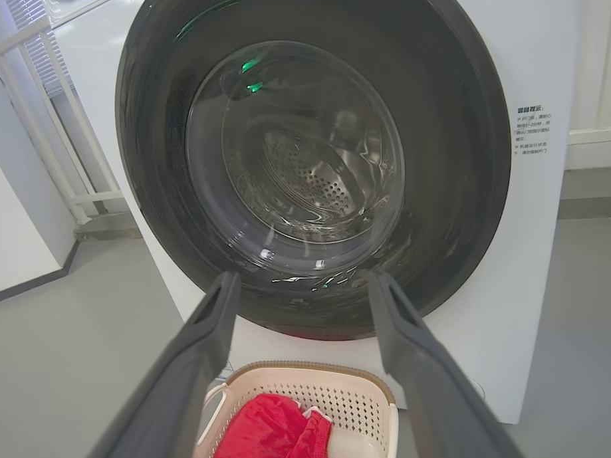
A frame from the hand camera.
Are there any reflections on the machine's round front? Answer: Yes, its shiny surface shows bright glints, including some green ones near the top.
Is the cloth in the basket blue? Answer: No, it's red.
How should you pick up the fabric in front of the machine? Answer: Pinch a raised fold gently and lift it slowly so it doesn't snag on the basket.
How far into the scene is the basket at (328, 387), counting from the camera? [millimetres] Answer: 515 mm
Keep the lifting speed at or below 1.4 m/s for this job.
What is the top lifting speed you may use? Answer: 1.4 m/s
